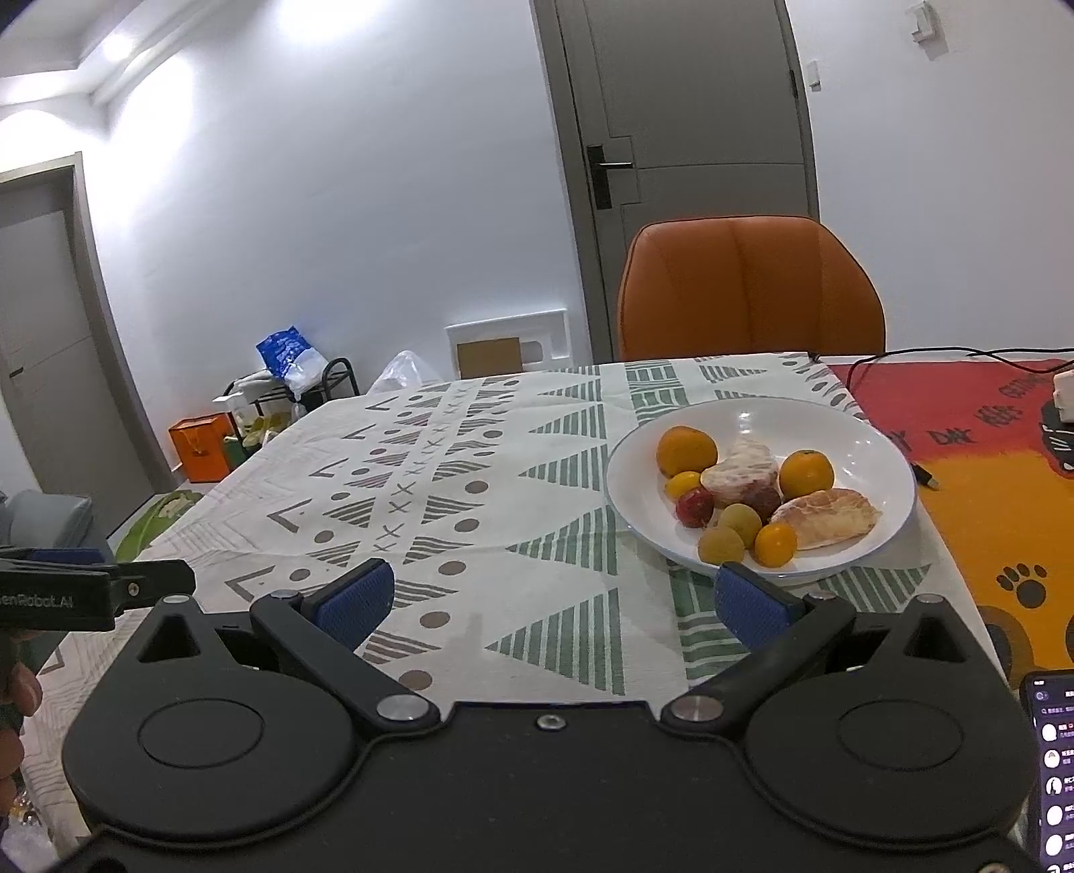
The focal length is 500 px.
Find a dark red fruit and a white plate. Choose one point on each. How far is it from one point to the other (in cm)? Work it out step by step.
Dark red fruit: pixel (695, 508), depth ≈ 30.3 cm
White plate: pixel (863, 456), depth ≈ 30.4 cm
Difference in the image plane ≈ 13.3 cm
Depth difference = 30.4 - 30.3 = 0.1 cm
Distance = √(difference in the image plane² + depth difference²) = √(13.3² + 0.1²) = 13.3 cm
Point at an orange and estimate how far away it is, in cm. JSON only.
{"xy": [807, 471], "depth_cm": 29.5}
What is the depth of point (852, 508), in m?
0.265
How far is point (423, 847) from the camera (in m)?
0.035
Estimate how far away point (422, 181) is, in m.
1.606
